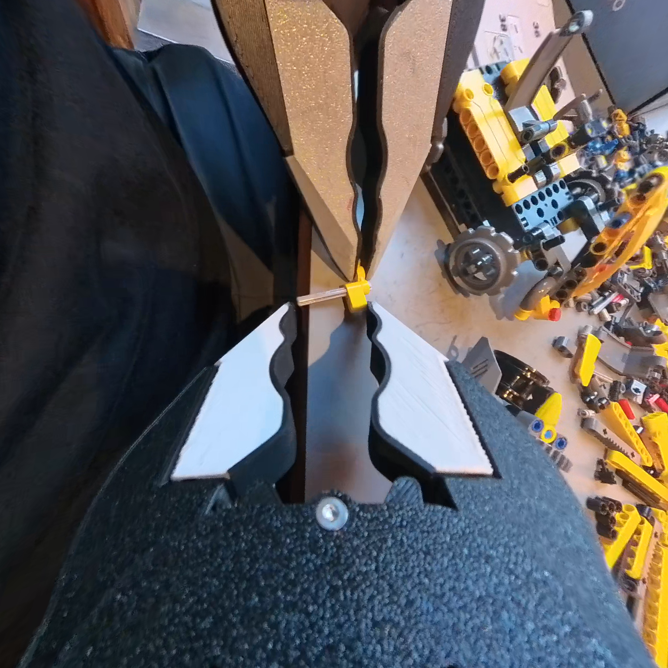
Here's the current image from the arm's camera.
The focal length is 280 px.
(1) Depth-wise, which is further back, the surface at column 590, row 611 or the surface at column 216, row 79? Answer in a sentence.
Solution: That would be the surface at column 216, row 79.
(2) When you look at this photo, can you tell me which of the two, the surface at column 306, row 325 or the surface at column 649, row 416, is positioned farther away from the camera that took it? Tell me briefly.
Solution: the surface at column 649, row 416
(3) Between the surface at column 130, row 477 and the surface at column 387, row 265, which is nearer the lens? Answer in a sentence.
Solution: The surface at column 130, row 477 is nearer.
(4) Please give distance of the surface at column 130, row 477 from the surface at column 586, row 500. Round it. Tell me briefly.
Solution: Roughly 0.26 m in a straight line.
